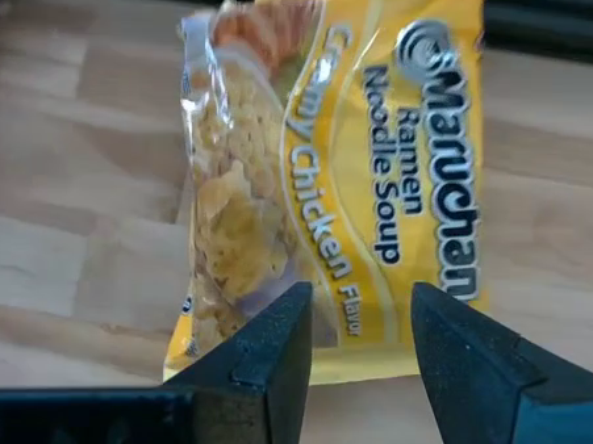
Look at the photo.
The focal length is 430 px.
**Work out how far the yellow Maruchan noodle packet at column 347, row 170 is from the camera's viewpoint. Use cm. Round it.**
Approximately 13 cm.

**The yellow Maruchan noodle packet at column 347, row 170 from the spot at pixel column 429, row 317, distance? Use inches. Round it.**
Approximately 2 in.

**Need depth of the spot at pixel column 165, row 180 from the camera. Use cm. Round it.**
Approximately 19 cm.

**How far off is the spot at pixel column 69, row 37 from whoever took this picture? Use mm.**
Approximately 198 mm.

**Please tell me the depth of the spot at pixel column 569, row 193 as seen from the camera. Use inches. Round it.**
Approximately 7 in.

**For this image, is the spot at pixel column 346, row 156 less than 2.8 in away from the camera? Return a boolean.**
False

